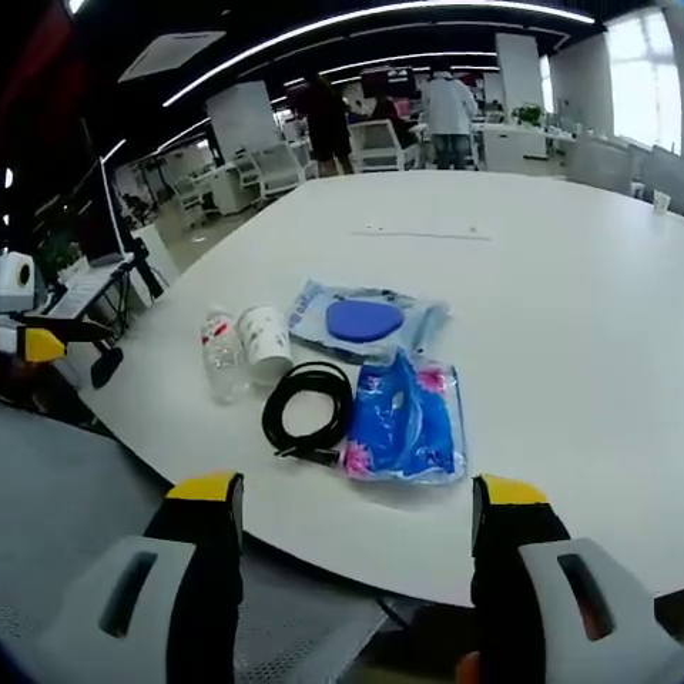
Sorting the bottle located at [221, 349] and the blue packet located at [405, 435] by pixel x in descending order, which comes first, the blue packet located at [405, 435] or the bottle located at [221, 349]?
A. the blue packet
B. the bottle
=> A
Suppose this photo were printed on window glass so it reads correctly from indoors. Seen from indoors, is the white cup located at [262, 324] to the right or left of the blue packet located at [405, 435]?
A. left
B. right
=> A
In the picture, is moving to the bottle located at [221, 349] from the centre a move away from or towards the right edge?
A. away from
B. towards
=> A
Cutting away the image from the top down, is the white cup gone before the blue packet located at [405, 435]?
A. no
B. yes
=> B
